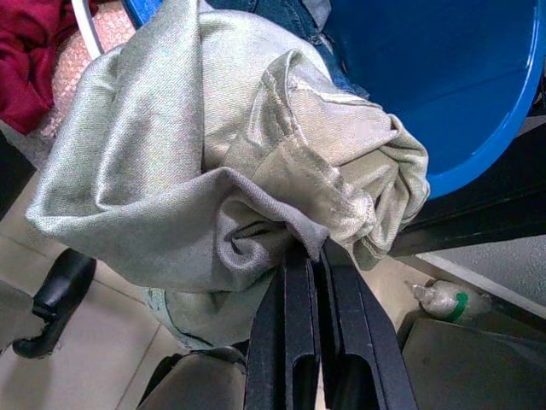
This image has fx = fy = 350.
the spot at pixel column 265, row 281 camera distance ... 11 centimetres
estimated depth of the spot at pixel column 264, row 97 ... 12 centimetres
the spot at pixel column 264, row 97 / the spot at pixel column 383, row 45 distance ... 34 centimetres
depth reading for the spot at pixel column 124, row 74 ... 11 centimetres
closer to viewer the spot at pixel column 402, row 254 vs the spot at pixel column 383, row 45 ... The spot at pixel column 383, row 45
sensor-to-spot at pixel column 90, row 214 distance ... 10 centimetres
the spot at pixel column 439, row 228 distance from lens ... 56 centimetres
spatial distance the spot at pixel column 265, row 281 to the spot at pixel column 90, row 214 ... 6 centimetres
